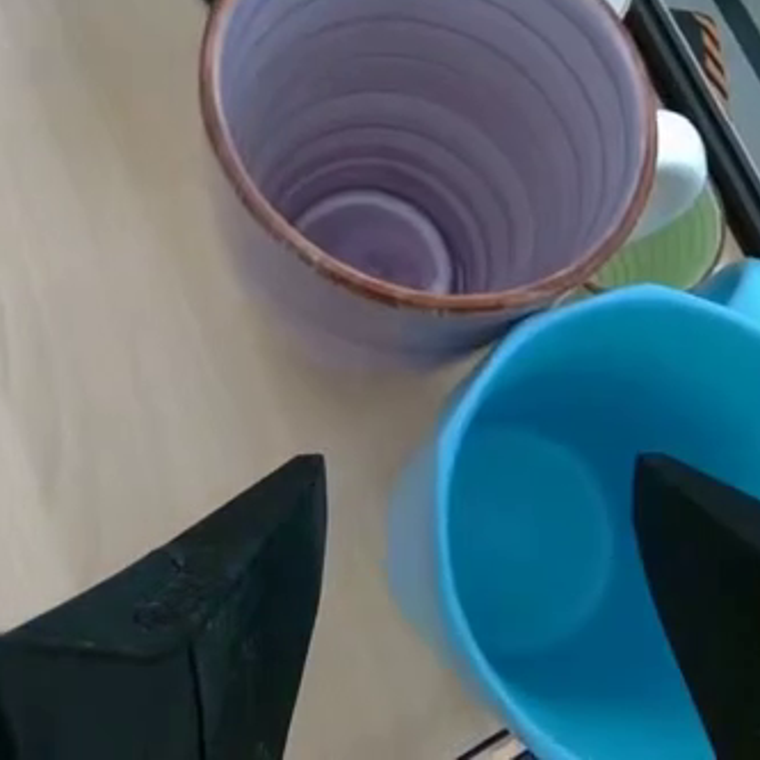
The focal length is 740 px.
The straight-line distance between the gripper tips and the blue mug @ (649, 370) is 0.074 m.
